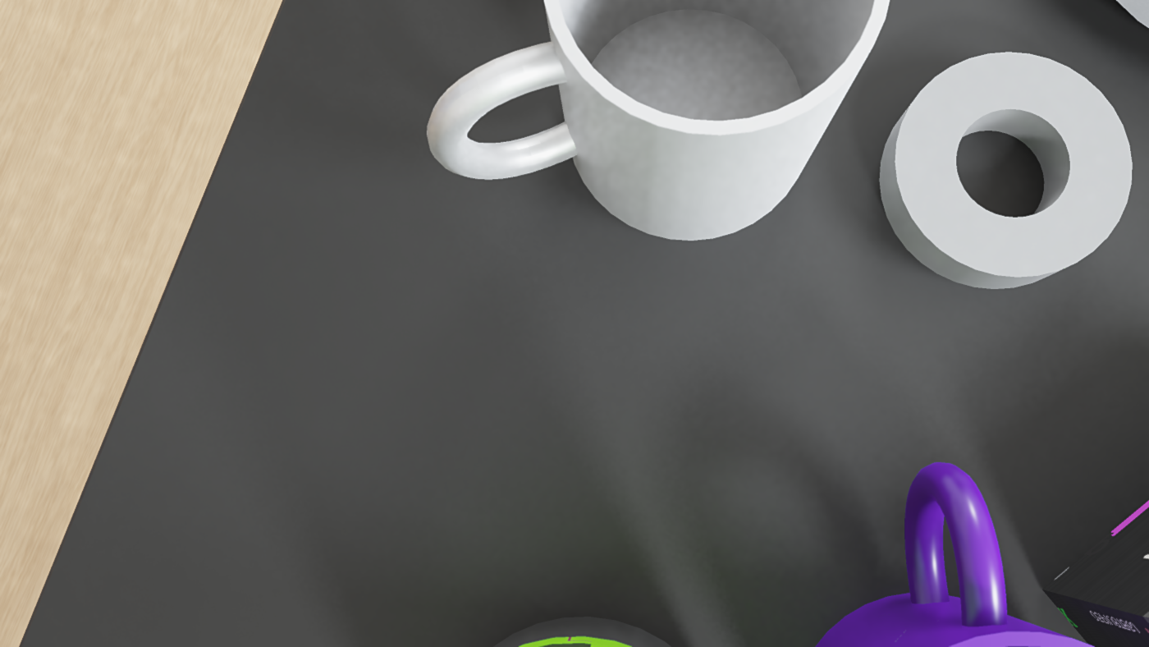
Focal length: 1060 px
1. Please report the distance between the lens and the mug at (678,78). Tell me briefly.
The depth is 32.6 cm.
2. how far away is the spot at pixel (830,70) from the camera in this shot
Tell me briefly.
Around 28.0 cm.
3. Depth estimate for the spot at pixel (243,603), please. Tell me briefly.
The spot at pixel (243,603) sits about 31.3 cm away.
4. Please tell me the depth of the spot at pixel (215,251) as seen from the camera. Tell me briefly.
The spot at pixel (215,251) sits about 32.9 cm away.
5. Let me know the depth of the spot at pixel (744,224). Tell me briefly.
Somewhere near 31.8 cm.
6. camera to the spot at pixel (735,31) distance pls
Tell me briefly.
Depth: 32.7 cm.
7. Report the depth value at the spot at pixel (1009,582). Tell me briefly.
About 30.4 cm from the camera.
